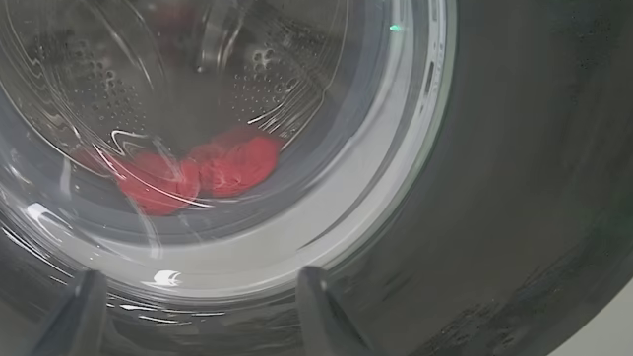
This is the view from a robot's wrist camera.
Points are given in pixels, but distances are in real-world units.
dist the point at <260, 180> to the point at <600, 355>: 77.3 cm
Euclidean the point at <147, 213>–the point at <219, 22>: 16.6 cm
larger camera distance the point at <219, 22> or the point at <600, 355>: the point at <600, 355>
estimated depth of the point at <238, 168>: 40.6 cm
